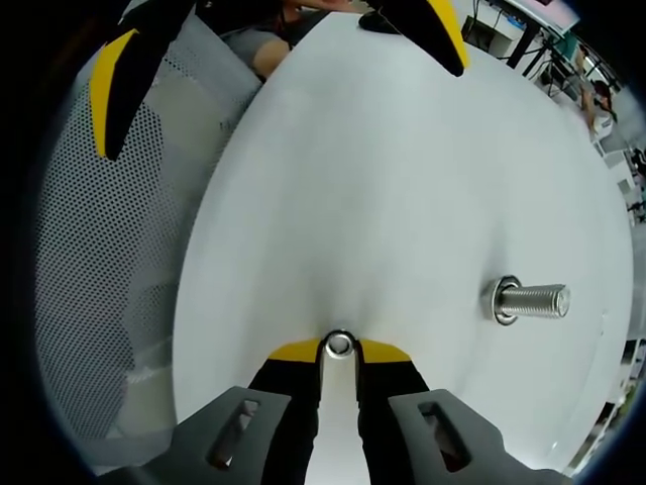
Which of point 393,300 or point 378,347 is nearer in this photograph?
point 378,347

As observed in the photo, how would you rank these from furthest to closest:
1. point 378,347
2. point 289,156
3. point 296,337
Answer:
1. point 289,156
2. point 296,337
3. point 378,347

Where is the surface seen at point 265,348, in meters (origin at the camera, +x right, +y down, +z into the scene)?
(-0.041, 0.065, 0.123)

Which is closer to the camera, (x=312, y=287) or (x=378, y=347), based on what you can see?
(x=378, y=347)

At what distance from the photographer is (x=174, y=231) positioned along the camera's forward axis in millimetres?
141

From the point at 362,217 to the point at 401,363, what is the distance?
0.090 metres

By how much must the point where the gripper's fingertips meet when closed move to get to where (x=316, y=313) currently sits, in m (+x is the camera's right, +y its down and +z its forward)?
(-0.012, -0.021, 0.000)

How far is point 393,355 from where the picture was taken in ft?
0.269

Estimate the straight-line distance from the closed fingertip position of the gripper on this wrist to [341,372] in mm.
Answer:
19

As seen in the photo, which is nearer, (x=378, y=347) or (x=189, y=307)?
(x=378, y=347)

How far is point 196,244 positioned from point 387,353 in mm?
144

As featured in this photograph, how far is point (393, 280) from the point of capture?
0.419 feet

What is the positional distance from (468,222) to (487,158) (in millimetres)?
74

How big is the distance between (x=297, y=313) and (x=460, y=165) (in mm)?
166

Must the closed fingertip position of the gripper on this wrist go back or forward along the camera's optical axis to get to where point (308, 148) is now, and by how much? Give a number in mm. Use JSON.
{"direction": "forward", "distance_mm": 21}

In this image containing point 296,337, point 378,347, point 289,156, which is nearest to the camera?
point 378,347

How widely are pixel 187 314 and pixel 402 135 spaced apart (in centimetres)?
21.5

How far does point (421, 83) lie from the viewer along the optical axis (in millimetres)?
161

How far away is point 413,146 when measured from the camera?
0.476 ft

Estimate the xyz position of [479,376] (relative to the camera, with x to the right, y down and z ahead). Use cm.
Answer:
(11.5, 9.9, 11.1)

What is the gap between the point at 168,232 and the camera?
0.448 feet

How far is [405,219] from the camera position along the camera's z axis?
0.134 m

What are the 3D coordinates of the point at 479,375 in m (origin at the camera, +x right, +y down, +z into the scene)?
(0.114, 0.098, 0.111)

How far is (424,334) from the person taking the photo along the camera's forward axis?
120 millimetres

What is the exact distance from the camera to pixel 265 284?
130 mm

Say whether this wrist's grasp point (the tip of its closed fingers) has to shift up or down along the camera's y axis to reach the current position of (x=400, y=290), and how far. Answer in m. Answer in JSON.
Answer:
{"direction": "up", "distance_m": 0.034}

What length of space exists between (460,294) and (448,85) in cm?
22.1
